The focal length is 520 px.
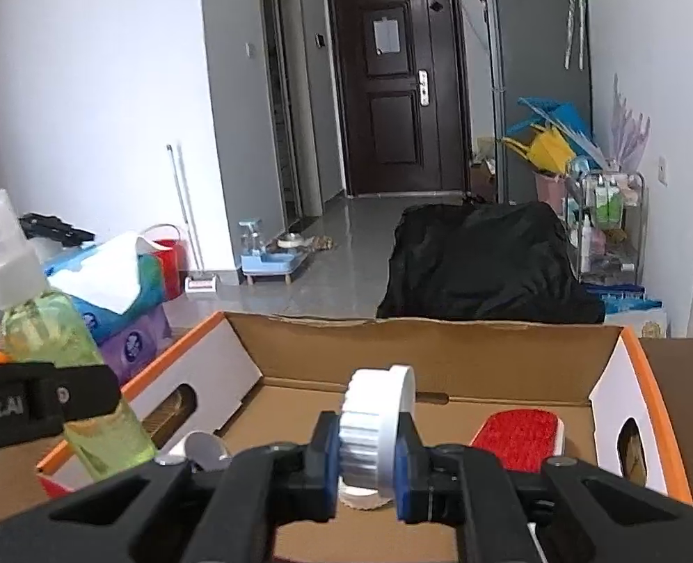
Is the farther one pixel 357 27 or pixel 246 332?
pixel 357 27

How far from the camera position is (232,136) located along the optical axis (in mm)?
2858

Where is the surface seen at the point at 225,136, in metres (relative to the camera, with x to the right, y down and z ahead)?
(-0.679, -0.809, 2.765)

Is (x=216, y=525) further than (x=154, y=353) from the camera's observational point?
No

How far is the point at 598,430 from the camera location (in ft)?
1.068

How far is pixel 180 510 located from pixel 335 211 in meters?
4.243

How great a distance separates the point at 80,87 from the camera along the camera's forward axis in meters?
2.693

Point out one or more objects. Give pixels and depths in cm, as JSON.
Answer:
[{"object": "cardboard box", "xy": [433, 350], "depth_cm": 39.0}, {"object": "white ridged cap", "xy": [375, 423], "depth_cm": 12.1}]

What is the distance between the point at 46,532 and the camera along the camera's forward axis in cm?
5.7

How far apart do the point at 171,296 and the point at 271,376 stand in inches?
101.82

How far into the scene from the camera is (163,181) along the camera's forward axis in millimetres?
2787

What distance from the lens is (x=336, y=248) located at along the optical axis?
132.80 inches

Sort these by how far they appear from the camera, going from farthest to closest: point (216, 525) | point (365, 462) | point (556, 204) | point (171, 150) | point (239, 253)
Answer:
point (239, 253), point (171, 150), point (556, 204), point (365, 462), point (216, 525)

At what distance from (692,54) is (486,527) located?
154.7 centimetres

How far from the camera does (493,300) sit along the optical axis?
1409 millimetres

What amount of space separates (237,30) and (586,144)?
2093 mm

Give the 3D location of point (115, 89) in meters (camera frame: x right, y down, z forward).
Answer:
(-1.341, -1.117, 2.643)

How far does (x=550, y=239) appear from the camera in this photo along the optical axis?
54.03 inches
